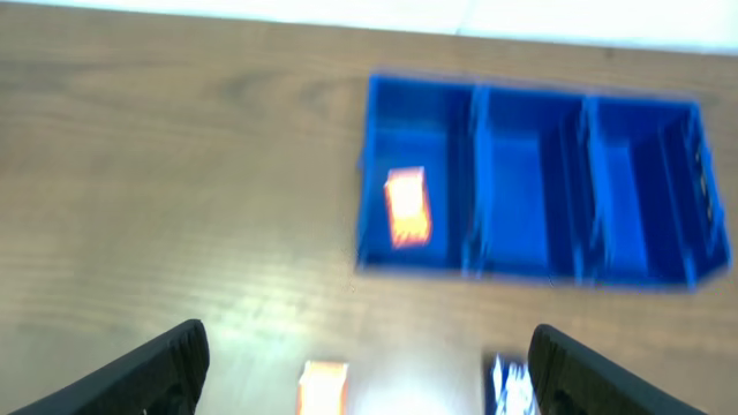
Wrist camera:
Horizontally in the image, which side of the gripper is the tray at (531, 268) on?
a) left b) right
Answer: b)
Gripper fixed: must the orange candy move left to align with it?
a) Yes b) No
Answer: a)
would the gripper's fingertips end up beyond the orange candy after going 57 centimetres forward?
a) No b) Yes
Answer: b)
